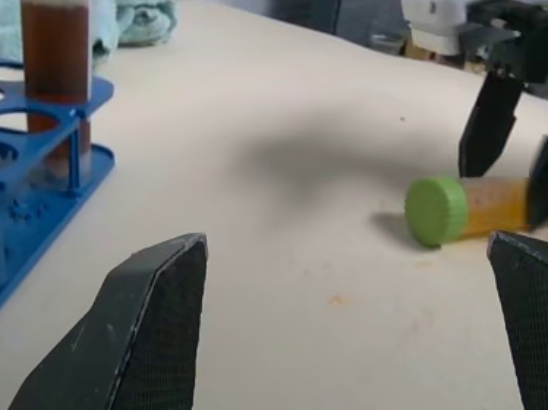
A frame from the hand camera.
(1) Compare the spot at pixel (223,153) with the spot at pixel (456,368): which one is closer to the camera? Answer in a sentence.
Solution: Of the spot at pixel (456,368) and the spot at pixel (223,153), the one nearer the lens is the spot at pixel (456,368).
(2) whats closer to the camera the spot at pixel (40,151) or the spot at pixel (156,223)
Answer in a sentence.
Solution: In this photo, of the spot at pixel (40,151) and the spot at pixel (156,223), the one closer to the camera is the spot at pixel (40,151).
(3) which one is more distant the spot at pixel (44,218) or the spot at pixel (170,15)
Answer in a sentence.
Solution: Between the spot at pixel (44,218) and the spot at pixel (170,15), the one lying at greater depth is the spot at pixel (170,15).
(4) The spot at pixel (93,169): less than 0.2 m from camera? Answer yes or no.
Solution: No
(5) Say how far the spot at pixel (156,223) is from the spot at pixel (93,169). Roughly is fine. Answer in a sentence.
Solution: The estimated distance from the spot at pixel (93,169) to the spot at pixel (156,223) is 0.05 m.
